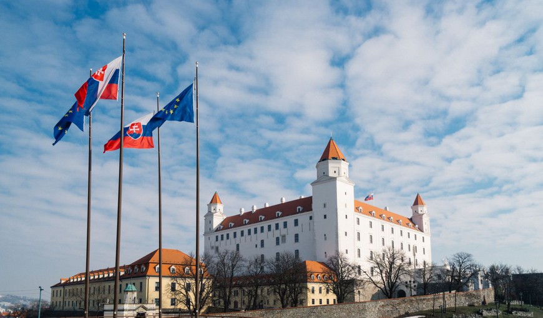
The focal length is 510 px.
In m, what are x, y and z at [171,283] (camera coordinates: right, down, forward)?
(-15.51, 19.23, 78.75)

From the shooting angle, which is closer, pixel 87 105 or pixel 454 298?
pixel 87 105

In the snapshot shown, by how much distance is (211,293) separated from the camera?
3137 inches

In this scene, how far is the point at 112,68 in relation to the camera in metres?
25.8

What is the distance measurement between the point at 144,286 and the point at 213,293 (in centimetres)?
1101

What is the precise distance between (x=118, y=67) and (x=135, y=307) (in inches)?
1619

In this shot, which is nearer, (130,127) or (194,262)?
(130,127)

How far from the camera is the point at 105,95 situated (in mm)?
26047

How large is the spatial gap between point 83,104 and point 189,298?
166ft

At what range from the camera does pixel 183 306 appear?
76.4m

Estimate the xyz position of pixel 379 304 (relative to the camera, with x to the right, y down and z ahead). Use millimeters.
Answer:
(14118, 18959, 66312)

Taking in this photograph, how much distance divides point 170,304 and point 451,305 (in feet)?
141

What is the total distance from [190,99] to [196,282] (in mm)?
9518

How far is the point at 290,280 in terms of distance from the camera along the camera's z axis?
75.1 m

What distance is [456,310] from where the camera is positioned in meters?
75.6

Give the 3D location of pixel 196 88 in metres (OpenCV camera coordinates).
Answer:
(-4.12, -3.86, 27.84)

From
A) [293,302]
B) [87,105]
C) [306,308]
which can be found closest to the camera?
[87,105]

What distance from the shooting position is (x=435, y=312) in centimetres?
7281

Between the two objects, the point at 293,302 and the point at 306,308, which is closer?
the point at 306,308

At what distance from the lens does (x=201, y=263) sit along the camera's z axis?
79250 millimetres

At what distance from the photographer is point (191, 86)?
89.7 feet

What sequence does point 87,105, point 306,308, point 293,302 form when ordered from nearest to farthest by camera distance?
point 87,105 → point 306,308 → point 293,302

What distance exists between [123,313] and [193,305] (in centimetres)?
1173
